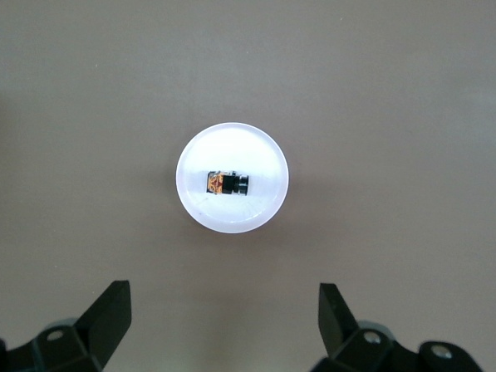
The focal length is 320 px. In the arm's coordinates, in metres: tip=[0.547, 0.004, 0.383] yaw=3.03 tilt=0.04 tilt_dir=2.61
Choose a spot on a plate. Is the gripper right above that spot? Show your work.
Plate: pixel (259, 152)
Going straight down, the gripper lands at: (231, 181)
Offset right in the picture: about 0.048 m
Offset up in the picture: about 0.045 m
Picture right, in the arm's axes = (cos(yaw), sin(yaw)) = (cos(3.03), sin(3.03)) = (-0.994, 0.111)
Picture up, in the arm's axes = (-sin(yaw), cos(yaw)) = (-0.111, -0.994)
Move = offset right * picture right + offset up * picture up = 0.048 * (-0.994, 0.111) + 0.045 * (-0.111, -0.994) = (-0.053, -0.039) m
Target = tip + move = (0.547, 0.004) + (-0.053, -0.039) = (0.494, -0.035) m
Length of the move = sqrt((-0.053)^2 + (-0.039)^2) = 0.066 m
Lined up (within 0.02 m)? 0.066 >= 0.02, so no
